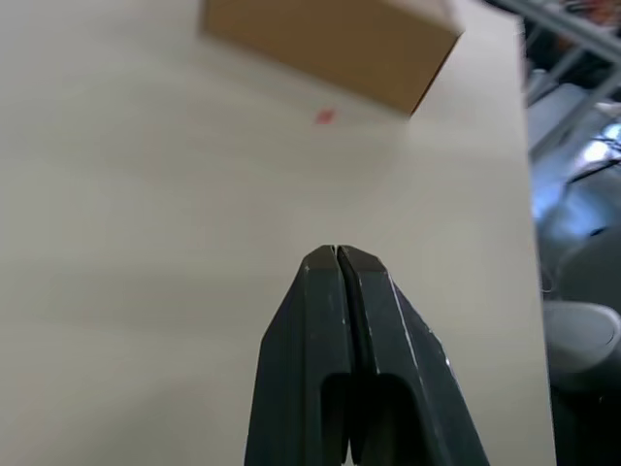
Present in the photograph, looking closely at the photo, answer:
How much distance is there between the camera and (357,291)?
70mm

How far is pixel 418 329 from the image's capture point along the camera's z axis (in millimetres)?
66

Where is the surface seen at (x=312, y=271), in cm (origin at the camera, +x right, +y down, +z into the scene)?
(0.0, 0.7, 7.4)

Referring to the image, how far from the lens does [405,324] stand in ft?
0.217

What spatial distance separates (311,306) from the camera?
66 millimetres

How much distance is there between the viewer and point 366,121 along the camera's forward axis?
207 millimetres

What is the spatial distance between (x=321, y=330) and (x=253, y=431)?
0.059 feet

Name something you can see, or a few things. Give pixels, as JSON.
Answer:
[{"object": "box", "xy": [330, 40]}]

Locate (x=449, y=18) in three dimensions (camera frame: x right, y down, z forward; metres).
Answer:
(0.077, -0.118, 0.208)

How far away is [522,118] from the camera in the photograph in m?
0.279

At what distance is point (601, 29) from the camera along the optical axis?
98.8cm

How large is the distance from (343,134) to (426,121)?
0.064 meters

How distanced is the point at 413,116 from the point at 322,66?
0.061 m

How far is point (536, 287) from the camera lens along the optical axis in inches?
6.70
